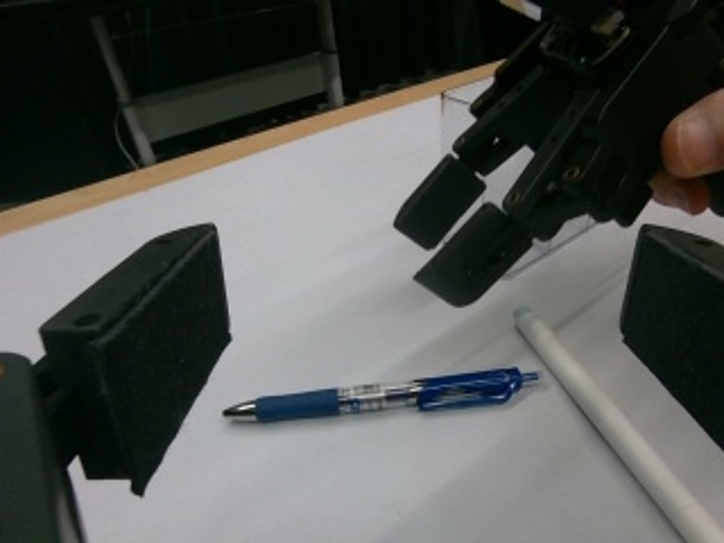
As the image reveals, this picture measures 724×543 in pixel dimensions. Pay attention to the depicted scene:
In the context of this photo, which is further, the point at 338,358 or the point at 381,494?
the point at 338,358

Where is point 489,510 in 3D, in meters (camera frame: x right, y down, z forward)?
(0.050, 0.093, 0.189)

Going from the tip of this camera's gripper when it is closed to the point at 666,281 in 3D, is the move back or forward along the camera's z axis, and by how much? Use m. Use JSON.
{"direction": "back", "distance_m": 0.033}

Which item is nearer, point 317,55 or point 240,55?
point 317,55

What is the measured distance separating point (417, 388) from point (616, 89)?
0.15 metres

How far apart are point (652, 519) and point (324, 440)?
0.445 ft

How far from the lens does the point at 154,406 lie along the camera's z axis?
3.19 inches

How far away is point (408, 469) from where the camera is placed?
0.678 feet

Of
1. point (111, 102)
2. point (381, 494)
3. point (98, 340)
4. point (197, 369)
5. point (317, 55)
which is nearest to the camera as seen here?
point (98, 340)

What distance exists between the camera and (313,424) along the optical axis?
0.759 ft

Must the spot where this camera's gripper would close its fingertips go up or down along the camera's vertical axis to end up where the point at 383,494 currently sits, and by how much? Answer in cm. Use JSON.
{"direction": "down", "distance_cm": 8.9}

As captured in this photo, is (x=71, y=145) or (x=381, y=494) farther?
(x=71, y=145)

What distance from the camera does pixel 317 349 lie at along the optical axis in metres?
0.27

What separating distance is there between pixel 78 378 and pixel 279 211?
0.34 m

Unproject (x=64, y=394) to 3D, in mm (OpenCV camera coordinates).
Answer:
(-41, 17, 70)

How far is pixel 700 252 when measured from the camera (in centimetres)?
7.3

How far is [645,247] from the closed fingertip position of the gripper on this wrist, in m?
0.04

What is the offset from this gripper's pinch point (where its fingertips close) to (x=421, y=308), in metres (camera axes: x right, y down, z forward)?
(0.019, 0.020, 0.176)

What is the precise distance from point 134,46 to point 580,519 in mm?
2178

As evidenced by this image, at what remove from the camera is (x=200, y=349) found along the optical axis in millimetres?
94

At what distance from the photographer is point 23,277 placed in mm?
357

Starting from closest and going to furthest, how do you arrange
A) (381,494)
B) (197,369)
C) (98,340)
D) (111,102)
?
(98,340), (197,369), (381,494), (111,102)

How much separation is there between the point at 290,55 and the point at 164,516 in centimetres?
238.9

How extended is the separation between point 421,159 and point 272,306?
0.727 ft

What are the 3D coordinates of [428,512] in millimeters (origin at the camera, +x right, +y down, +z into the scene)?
(26, 95, 191)

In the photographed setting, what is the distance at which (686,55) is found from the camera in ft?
0.45

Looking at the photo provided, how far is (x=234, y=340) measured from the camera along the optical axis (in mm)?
283
